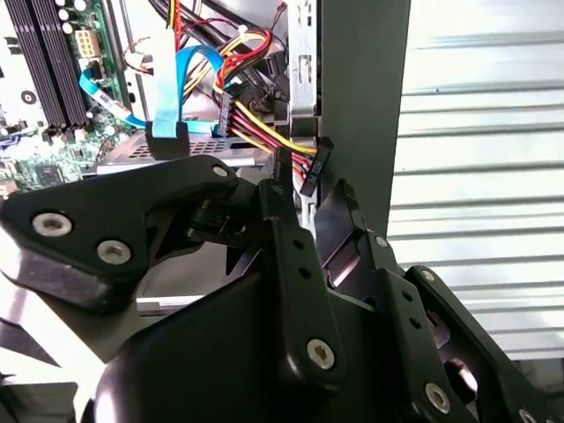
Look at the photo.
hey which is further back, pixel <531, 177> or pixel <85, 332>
pixel <531, 177>

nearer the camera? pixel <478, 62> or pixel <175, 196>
pixel <175, 196>

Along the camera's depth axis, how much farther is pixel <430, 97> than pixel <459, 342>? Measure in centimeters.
22.0

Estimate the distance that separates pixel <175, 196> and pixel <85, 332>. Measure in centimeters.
3.9

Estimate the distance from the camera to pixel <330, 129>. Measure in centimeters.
15.9

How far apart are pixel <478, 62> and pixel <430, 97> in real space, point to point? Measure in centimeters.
4.8

